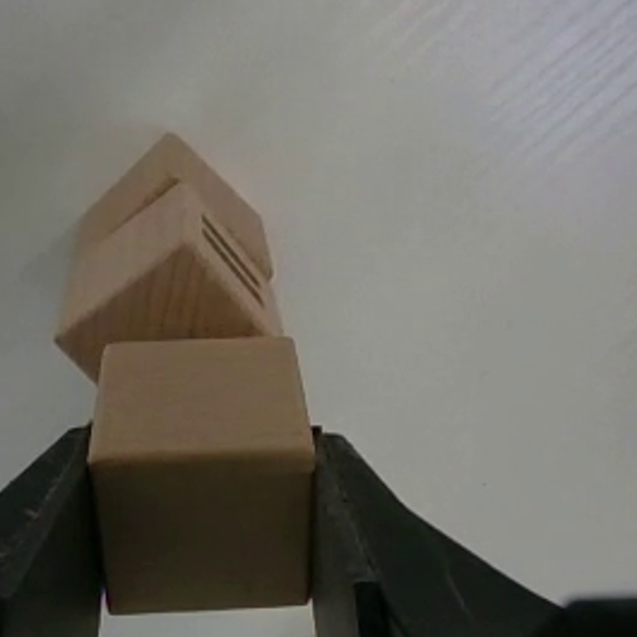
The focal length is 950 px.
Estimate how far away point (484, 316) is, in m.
0.232
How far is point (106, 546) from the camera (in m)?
0.133
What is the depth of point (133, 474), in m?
0.127
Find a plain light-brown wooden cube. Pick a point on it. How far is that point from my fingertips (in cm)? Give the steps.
Where the fingertips would meet: pixel (206, 447), depth: about 14.9 cm
Plain light-brown wooden cube: pixel (200, 431), depth: about 13.0 cm
Forward = object depth - fingertip depth = 13.0 - 14.9 = -1.9 cm
Right of the fingertips: about 0.0 cm
Down from the fingertips: about -0.5 cm
Total distance = sqrt(forward^2 + right^2 + down^2) = sqrt((-1.9)^2 + 0.0^2 + (-0.5)^2) = 2.0 cm
